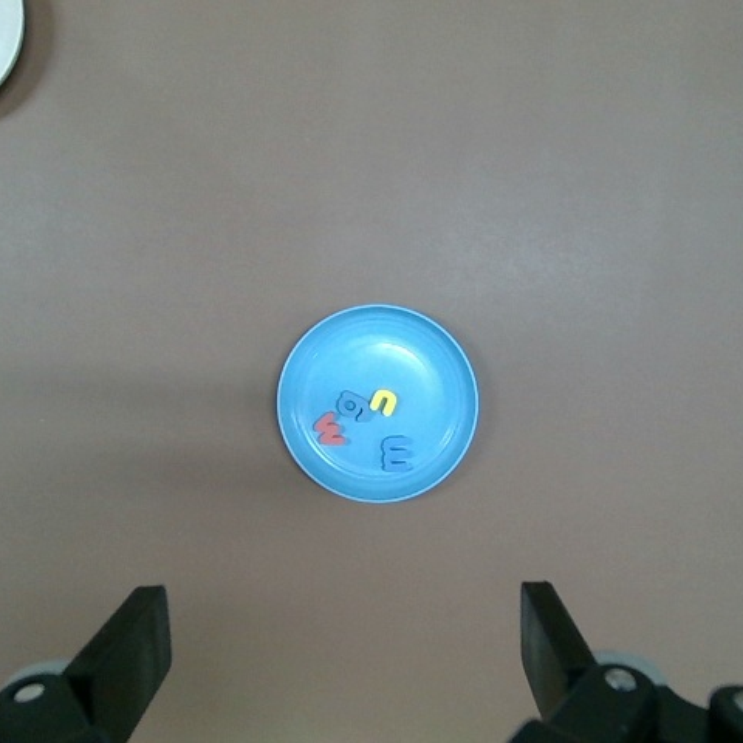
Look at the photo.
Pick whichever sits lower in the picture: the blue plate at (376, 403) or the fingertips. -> The fingertips.
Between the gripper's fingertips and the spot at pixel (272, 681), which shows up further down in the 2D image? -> The spot at pixel (272, 681).
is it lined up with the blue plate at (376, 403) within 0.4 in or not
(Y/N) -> N.
